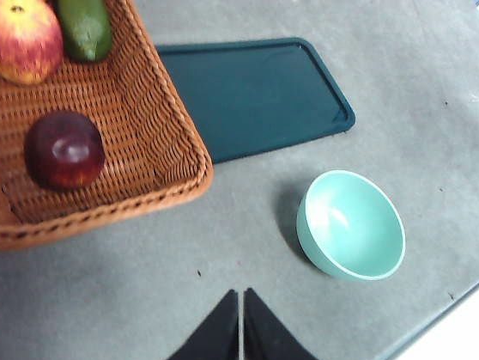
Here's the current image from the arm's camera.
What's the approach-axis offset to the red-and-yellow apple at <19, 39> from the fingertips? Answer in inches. 9.8 in
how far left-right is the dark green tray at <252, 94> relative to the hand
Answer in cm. 1.3 cm right
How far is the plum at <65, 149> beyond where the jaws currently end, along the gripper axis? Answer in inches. 7.7 in
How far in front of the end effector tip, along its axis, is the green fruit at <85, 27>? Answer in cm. 30.5 cm
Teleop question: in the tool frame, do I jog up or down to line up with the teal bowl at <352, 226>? down
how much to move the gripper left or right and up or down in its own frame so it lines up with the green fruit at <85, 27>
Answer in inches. 5.9 in left / 4.0 in up
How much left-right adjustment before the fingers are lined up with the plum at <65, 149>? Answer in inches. 5.4 in left
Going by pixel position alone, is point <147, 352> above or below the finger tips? below
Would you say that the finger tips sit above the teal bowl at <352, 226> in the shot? no
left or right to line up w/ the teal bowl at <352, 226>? right
